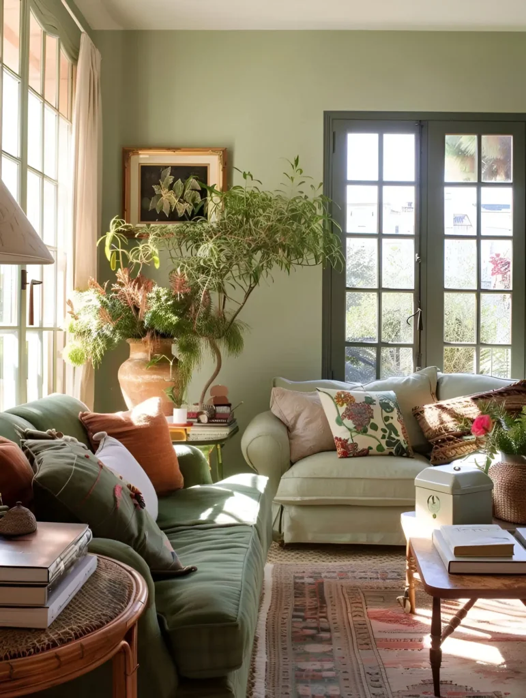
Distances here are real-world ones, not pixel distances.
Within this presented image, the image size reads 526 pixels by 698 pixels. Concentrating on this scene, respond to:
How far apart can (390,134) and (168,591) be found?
356 cm

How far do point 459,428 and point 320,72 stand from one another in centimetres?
245

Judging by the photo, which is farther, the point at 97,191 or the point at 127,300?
the point at 97,191

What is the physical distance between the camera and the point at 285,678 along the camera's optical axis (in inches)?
83.8

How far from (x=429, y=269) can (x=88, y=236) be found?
216 cm

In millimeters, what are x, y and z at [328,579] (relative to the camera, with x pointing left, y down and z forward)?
(-290, 1023, 3002)

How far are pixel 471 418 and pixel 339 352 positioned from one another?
3.57 feet

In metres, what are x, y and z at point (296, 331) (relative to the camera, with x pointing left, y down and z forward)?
(-0.22, -0.11, 4.40)

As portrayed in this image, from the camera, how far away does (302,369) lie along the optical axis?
14.5 ft

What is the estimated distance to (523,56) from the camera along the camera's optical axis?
438cm

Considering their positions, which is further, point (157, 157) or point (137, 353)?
point (157, 157)

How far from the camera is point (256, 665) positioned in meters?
2.21

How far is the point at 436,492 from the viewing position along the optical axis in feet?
7.17

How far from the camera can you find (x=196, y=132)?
14.4 ft

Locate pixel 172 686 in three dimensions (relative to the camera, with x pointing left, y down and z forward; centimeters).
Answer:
(19, 73, 146)

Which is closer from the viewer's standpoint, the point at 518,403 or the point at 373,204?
the point at 518,403

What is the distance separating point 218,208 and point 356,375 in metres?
1.39

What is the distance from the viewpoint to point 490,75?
439 centimetres

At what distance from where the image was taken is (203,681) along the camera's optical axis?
153 centimetres

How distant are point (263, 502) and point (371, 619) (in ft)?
1.95

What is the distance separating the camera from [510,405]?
353cm
